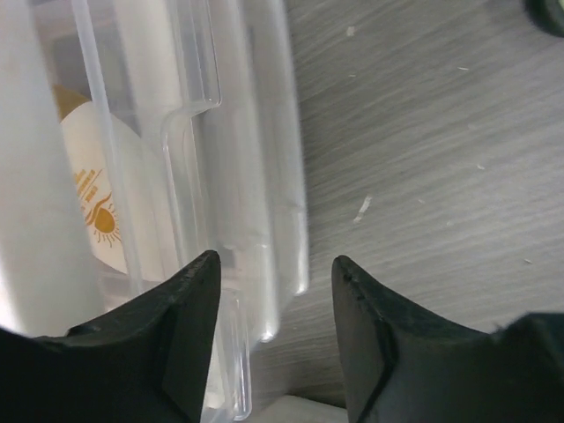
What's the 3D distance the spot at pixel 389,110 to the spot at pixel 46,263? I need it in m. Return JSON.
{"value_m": 0.223}
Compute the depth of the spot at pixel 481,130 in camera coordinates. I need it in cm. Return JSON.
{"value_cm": 24.0}
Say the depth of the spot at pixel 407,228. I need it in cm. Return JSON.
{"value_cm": 27.5}
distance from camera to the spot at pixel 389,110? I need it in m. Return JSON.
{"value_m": 0.258}
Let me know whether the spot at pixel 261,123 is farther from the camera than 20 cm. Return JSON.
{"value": true}
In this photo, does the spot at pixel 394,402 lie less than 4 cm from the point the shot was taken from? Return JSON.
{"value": false}
